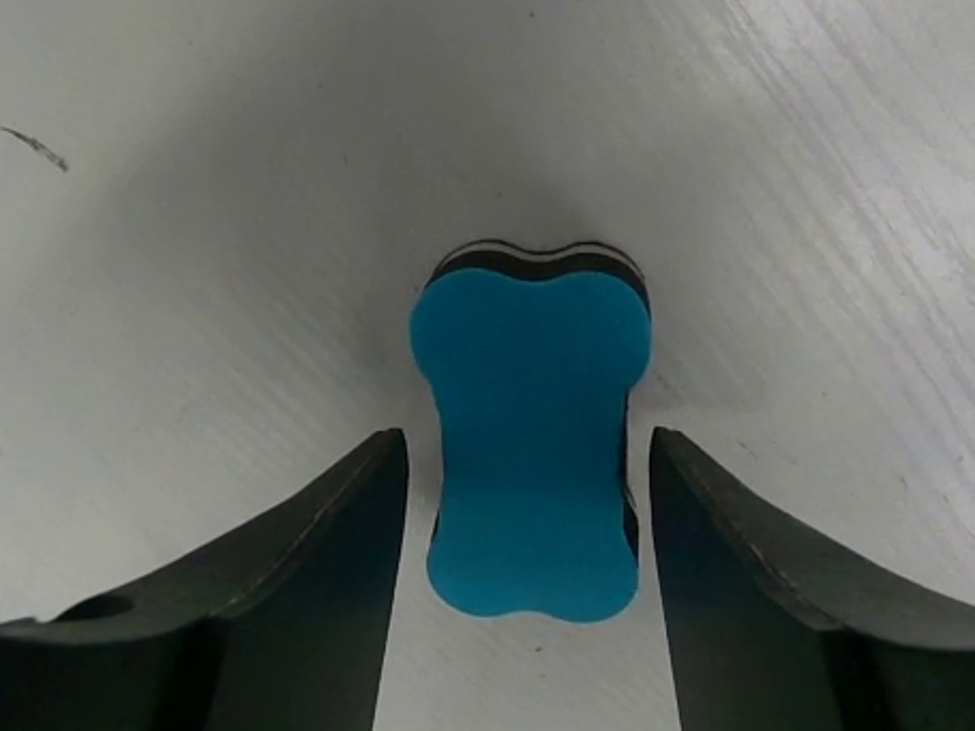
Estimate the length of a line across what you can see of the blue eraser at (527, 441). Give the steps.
Physical span ≈ 6.9 cm
Opposite edges: (524, 608), (532, 253)
Span in pixels = √((532 - 524)² + (608 - 253)²) = 355 px
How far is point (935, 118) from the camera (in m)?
0.14
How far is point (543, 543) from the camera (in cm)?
15.8
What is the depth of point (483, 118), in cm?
14.3
